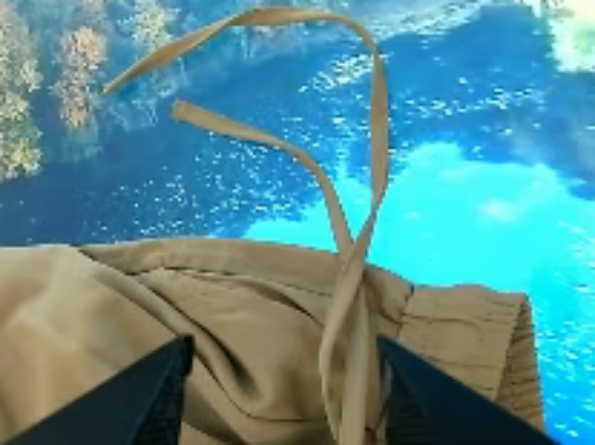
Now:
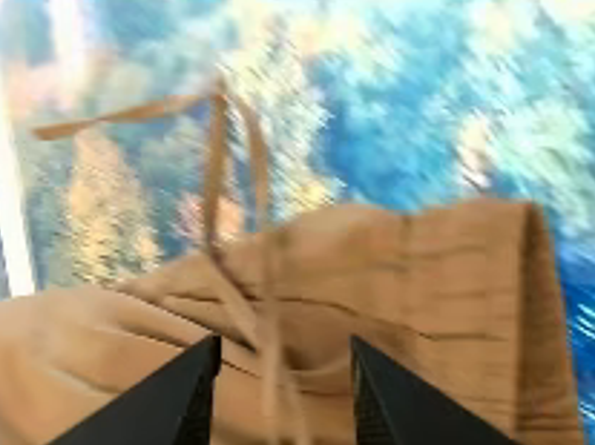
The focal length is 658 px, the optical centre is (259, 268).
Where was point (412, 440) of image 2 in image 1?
on the gripper
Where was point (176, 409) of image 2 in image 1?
on the gripper
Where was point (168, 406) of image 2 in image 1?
on the gripper
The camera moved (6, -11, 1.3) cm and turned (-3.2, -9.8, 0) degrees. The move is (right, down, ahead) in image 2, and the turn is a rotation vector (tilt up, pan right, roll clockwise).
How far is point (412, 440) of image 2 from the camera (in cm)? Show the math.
In image 1: it moves with the camera, so can't triangulate
Estimated depth ≈ 11.6 cm
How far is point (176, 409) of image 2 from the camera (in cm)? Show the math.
In image 1: it moves with the camera, so can't triangulate
Estimated depth ≈ 12.4 cm
